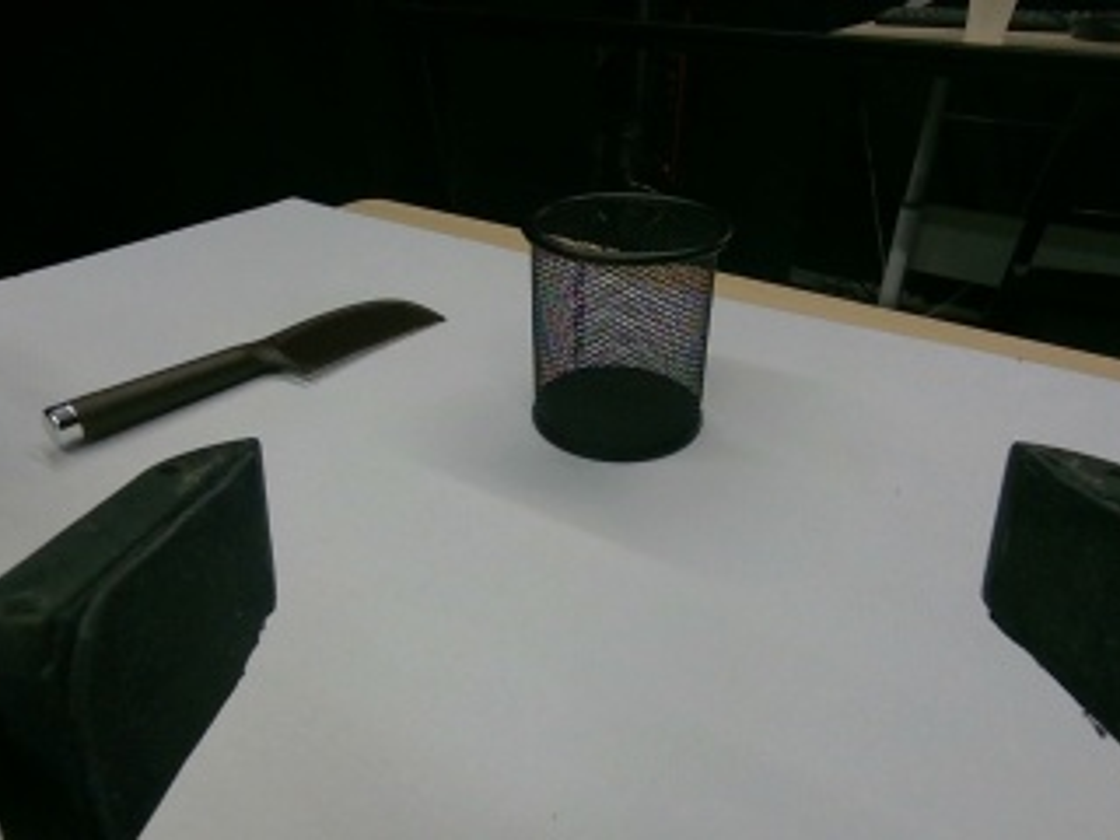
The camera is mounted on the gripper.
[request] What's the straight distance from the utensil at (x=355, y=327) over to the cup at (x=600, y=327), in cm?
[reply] 20.1 cm
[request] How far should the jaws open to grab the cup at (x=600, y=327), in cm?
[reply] 7.6 cm
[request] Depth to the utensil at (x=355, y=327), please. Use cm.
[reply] 45.6 cm
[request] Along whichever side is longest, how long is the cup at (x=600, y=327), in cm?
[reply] 12.6 cm
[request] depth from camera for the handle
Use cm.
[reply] 35.0 cm
